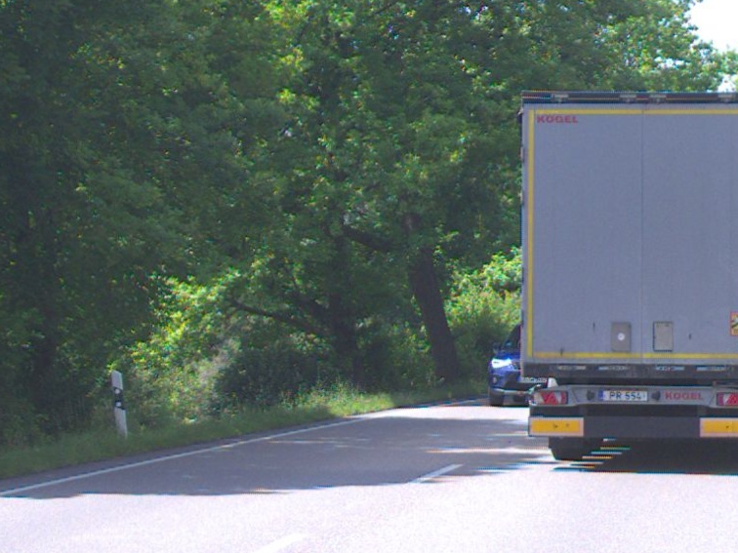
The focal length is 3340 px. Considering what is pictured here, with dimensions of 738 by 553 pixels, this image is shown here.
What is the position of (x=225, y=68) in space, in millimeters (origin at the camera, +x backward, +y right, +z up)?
(-45984, -1965, 2816)

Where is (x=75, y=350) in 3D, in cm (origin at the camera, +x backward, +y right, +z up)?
(-4995, -435, -109)

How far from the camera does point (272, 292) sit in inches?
2442

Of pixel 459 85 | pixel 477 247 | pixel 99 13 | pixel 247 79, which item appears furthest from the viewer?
pixel 477 247

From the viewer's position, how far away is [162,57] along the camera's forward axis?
44.2 metres

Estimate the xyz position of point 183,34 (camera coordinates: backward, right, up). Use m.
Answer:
(-44.83, -2.48, 3.20)

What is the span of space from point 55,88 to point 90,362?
10738 millimetres

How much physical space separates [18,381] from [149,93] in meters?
4.74

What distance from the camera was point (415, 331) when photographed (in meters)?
67.4

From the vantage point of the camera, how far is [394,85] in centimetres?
6190

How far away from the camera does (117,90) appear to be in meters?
47.3

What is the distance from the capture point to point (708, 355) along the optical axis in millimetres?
34032

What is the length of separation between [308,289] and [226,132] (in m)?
22.0

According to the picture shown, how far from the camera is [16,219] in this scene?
43.6 meters

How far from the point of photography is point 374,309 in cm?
6644

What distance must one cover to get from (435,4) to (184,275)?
20593 mm

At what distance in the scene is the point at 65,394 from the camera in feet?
161

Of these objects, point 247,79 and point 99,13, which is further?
point 247,79

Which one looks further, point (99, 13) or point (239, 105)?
point (239, 105)

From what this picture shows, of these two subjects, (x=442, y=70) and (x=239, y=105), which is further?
(x=442, y=70)

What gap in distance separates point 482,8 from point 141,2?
2559 cm

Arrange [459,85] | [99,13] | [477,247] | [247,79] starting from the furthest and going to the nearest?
[477,247], [459,85], [247,79], [99,13]

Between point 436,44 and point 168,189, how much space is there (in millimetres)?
23913
